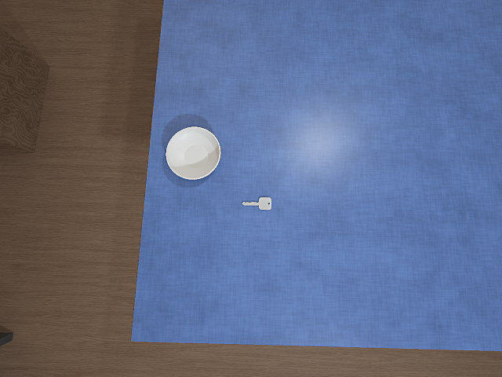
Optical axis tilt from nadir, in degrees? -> 9
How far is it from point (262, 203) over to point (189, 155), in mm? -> 185
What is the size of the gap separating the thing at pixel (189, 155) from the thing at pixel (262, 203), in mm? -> 87
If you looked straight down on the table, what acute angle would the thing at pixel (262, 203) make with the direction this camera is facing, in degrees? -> 89
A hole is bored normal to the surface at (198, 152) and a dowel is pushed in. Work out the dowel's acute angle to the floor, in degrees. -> 90
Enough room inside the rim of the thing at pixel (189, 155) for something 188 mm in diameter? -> no
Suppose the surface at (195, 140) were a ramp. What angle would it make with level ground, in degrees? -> 27
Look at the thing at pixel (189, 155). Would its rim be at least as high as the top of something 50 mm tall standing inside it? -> no
